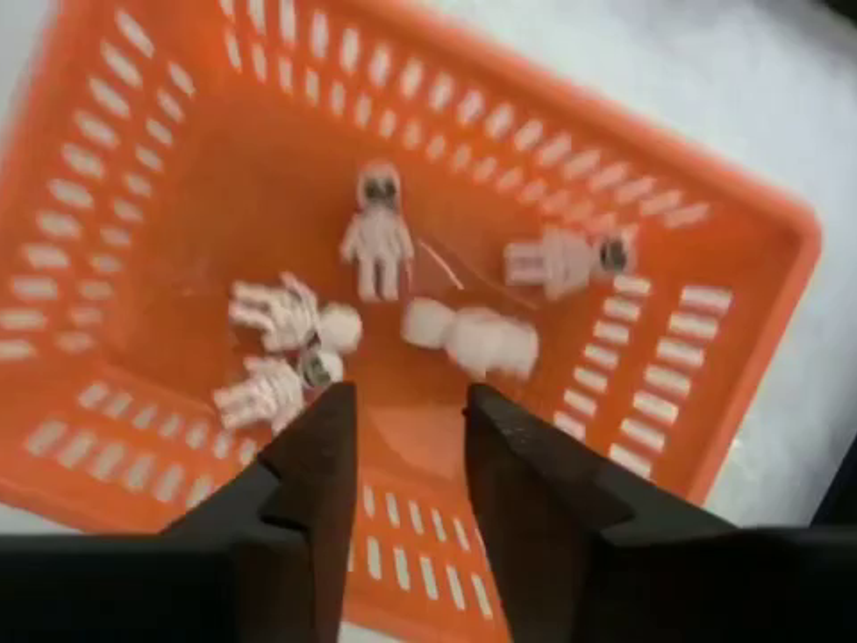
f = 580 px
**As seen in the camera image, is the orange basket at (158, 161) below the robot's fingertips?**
No.

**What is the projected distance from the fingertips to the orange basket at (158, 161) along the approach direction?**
0.055 m forward.

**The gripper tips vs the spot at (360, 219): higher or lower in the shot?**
In the shot, the gripper tips appear lower than the spot at (360, 219).

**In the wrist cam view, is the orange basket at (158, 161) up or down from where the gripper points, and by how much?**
Move 0.041 m up.

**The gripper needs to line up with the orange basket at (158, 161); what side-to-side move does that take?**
My estimate is 0.064 m left.

